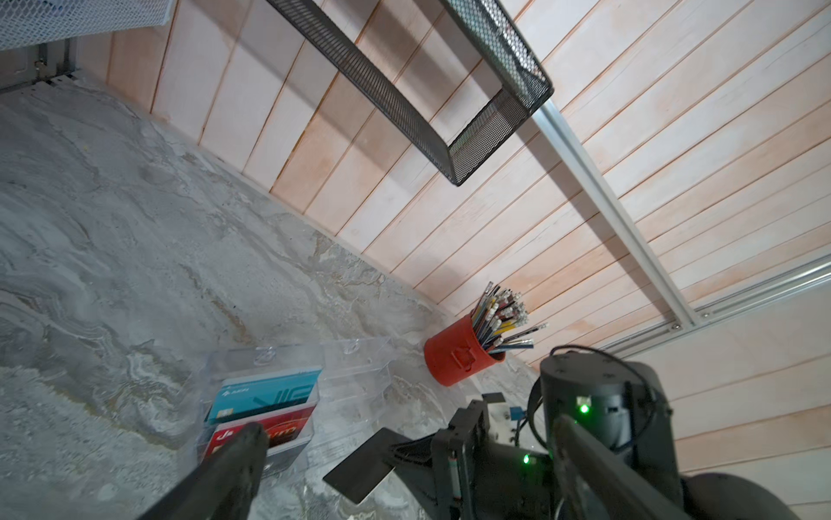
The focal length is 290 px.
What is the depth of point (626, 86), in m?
0.422
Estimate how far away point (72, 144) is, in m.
0.327
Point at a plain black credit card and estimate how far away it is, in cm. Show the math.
Position in the image: (359, 466)
Edges: (356, 449), (385, 477)
Size in pixels = sqrt((385 - 356)^2 + (477 - 449)^2) = 40 px
Actual size ≈ 4.0 cm
Distance from the camera = focal length * actual size / size in pixels = 290 * 4.0 / 40 = 29.0 cm
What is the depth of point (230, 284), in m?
0.366
